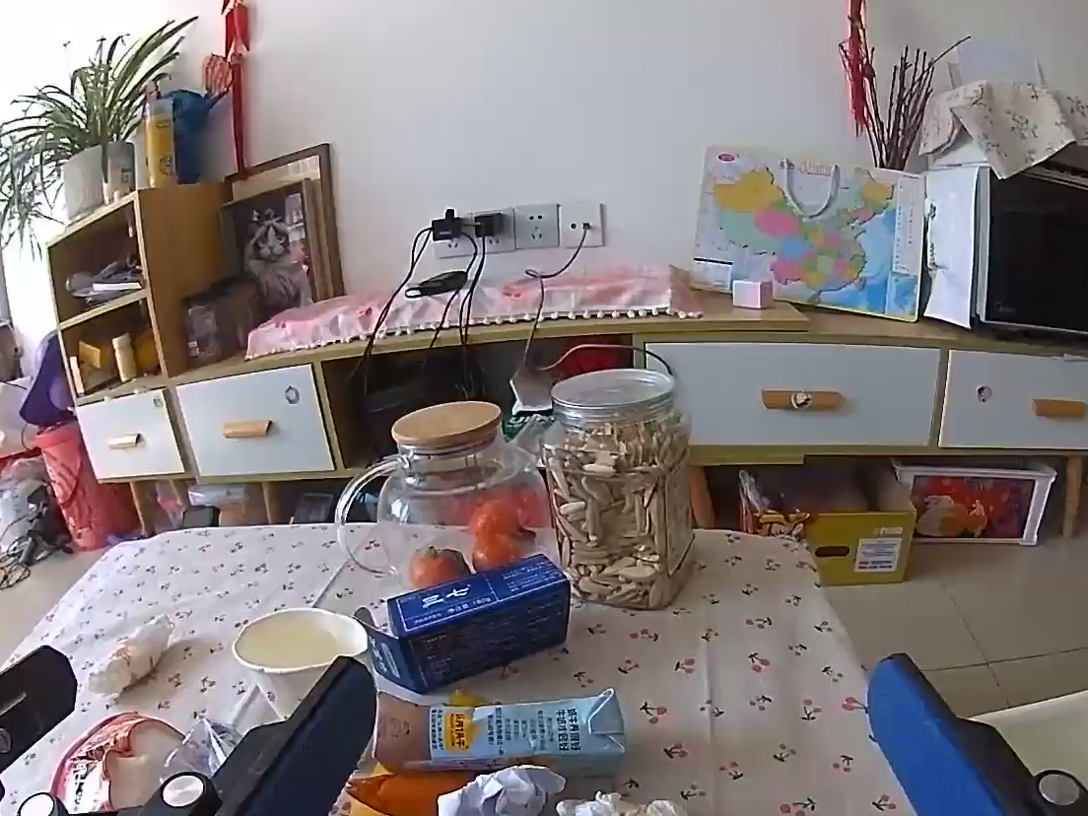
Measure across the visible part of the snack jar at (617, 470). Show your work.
True size ≈ 16.6 cm
Edges: (612, 370), (624, 607)
Size in the image = √((624 - 612)² + (607 - 370)²) = 237 px
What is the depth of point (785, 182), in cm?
97.8
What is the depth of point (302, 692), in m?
0.27
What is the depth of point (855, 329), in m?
0.89
